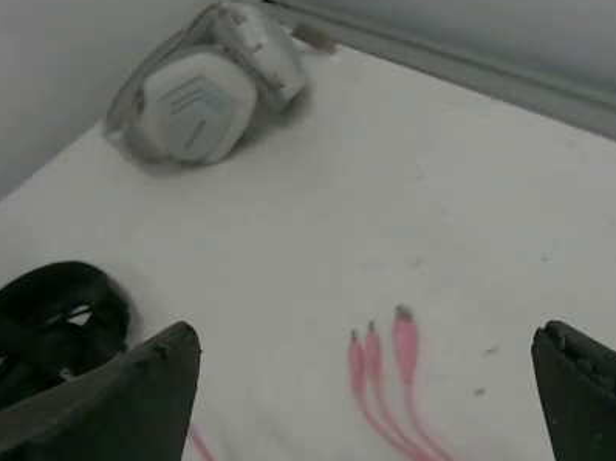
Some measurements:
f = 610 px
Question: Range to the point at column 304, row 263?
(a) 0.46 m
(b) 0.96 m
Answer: (a)

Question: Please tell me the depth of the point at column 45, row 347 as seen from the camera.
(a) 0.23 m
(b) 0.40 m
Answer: (b)

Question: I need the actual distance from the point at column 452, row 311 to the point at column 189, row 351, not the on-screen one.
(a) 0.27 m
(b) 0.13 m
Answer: (a)

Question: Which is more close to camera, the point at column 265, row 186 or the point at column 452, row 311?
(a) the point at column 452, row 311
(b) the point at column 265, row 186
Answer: (a)

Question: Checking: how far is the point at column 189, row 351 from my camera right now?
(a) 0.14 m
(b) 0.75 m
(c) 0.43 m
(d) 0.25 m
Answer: (a)

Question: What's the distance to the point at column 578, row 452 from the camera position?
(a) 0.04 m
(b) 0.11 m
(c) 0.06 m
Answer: (b)

